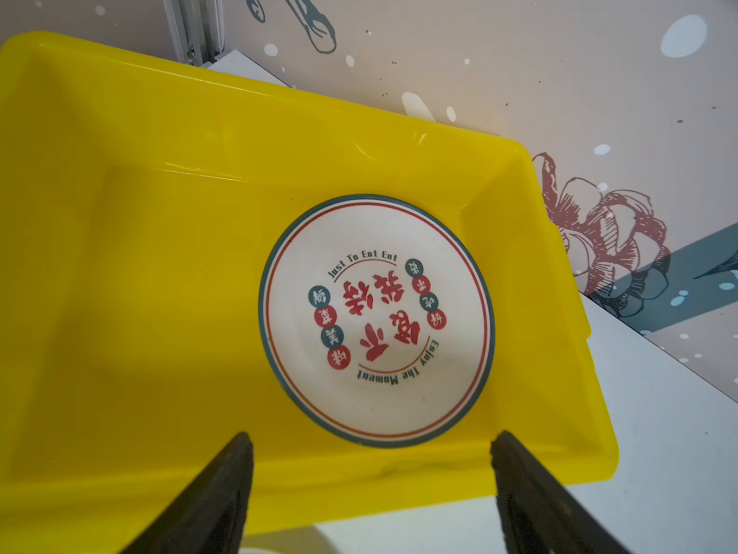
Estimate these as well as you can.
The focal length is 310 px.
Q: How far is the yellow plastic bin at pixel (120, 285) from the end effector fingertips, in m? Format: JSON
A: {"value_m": 0.223}
